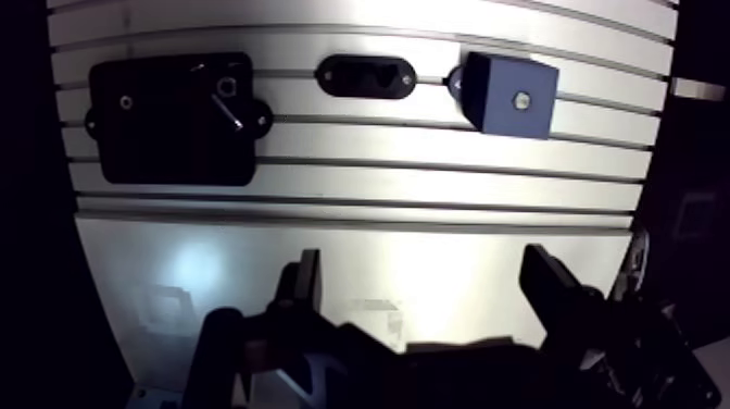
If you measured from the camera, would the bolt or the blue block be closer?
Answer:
the blue block
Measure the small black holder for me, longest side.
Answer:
~10.6 centimeters
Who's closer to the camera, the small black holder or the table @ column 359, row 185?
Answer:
the small black holder
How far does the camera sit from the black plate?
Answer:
~43.8 centimeters
